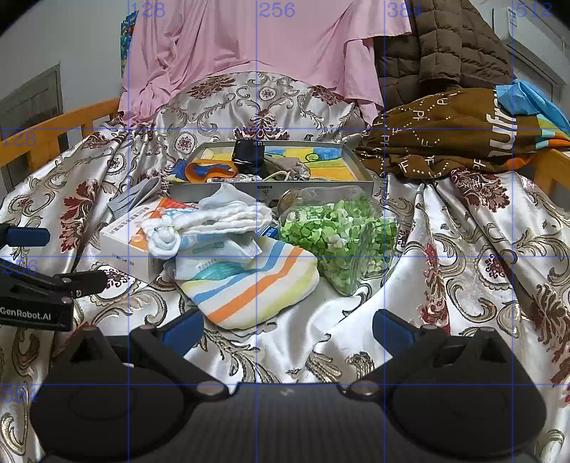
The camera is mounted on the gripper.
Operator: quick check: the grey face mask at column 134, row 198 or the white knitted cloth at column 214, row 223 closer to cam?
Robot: The white knitted cloth.
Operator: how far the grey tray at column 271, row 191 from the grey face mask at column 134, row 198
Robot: About 21.3 cm.
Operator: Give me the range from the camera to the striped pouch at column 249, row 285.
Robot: About 23.6 cm.
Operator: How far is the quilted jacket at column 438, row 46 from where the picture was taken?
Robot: About 50.3 cm.
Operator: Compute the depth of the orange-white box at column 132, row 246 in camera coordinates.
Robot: About 24.2 cm.
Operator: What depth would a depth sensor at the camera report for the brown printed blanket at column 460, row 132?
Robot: About 40.0 cm.
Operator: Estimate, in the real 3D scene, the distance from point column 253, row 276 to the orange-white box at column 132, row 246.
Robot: About 13.3 cm.
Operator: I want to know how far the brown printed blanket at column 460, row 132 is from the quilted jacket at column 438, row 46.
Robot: About 38.6 cm.
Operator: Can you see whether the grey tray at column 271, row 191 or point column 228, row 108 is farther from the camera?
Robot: Point column 228, row 108.
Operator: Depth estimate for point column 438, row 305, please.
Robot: About 23.3 cm.
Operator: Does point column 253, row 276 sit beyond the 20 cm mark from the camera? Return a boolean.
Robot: True
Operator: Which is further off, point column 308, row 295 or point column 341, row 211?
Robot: Point column 341, row 211.
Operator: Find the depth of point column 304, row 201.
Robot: About 34.2 cm.
